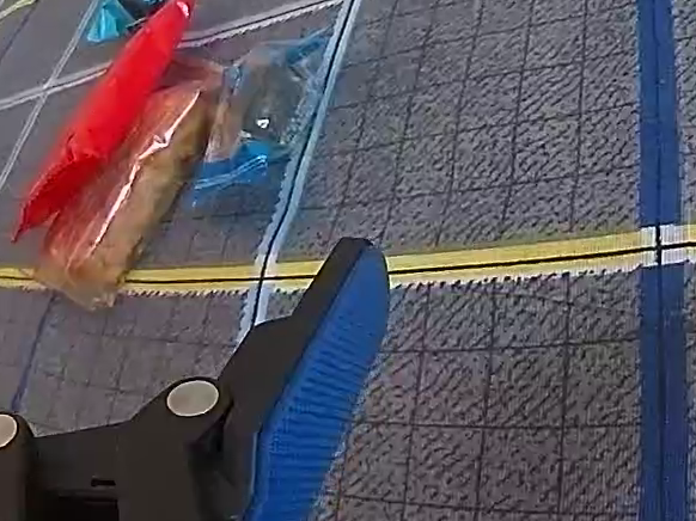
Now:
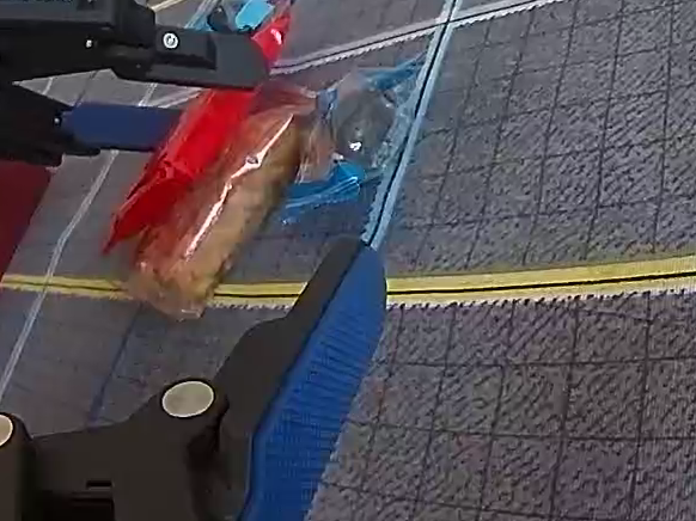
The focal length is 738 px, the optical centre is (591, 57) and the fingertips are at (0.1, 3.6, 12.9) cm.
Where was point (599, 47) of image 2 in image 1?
[512, 16]
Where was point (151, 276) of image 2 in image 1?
[62, 264]
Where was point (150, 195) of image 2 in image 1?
[59, 178]
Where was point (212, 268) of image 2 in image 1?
[122, 254]
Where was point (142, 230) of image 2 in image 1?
[52, 215]
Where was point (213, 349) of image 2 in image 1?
[128, 340]
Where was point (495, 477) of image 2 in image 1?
[418, 469]
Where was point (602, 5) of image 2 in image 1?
out of view
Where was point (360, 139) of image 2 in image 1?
[267, 116]
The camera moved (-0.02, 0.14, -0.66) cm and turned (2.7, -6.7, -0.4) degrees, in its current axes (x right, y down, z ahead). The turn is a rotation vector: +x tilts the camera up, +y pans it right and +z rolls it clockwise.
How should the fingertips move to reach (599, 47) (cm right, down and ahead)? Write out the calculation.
In image 1: (512, 16)
Lens distortion: small
Corrected for the turn = (512, 16) rotated by (-2.7, 6.7, 0.4) degrees = (599, 51)
Shift in y = 51 - 47 = 4 px, too small to triangulate
Depth by eye ≈ 21.6 cm
Right of the camera = (x - centre x) × depth / focal length = (599 - 591) × 21.6 / 738 = 0.2 cm
Down from the camera = (y - centre y) × depth / focal length = (47 - 57) × 21.6 / 738 = -0.3 cm
Offset = (right, down, depth) - fingertips = (0.2, -0.3, 21.6) - (0.1, 3.6, 12.9) = (0.1, -3.9, 8.7) cm
Would closing now pinch that exact spot? no
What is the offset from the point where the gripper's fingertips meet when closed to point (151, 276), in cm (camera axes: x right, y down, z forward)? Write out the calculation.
In image 1: (62, 264)
Lens distortion: too large to triangulate
Depth by eye ≈ 19.8 cm
Right of the camera ≈ -14.1 cm
Down from the camera ≈ 7.0 cm
Offset = (right, down, depth) - fingertips = (-14.1, 7.0, 19.8) - (0.1, 3.6, 12.9) = (-14.2, 3.4, 6.9) cm
Would closing now pinch that exact spot? no
